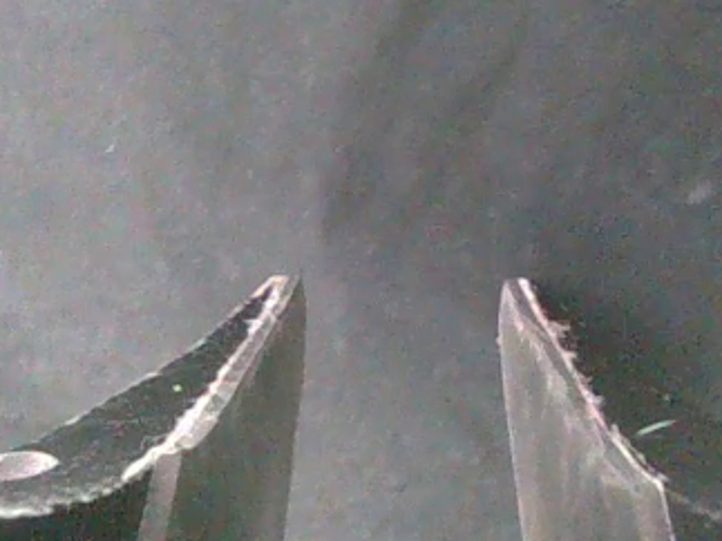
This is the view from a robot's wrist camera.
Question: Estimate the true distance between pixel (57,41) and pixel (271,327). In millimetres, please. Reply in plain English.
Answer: They're about 78 mm apart.

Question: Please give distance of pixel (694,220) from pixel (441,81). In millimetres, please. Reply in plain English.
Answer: 46 mm or so.

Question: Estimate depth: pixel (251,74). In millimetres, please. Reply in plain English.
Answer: Roughly 154 mm from the viewpoint.

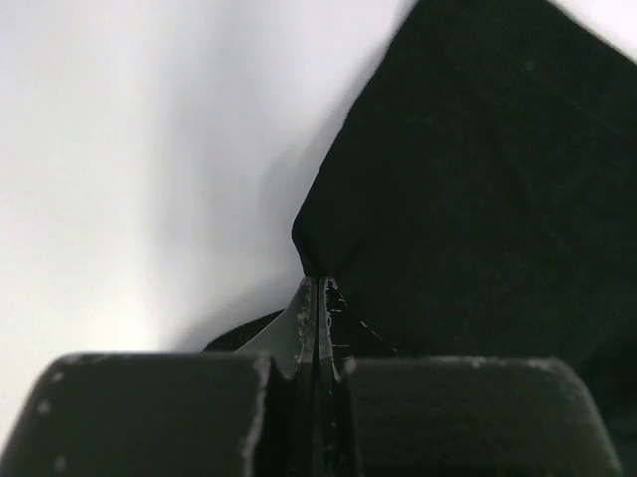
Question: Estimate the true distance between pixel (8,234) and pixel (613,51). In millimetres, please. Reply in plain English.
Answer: They're about 247 mm apart.

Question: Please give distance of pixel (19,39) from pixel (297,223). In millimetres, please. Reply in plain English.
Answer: 121 mm or so.

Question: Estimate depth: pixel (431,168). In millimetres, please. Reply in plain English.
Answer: Roughly 152 mm from the viewpoint.

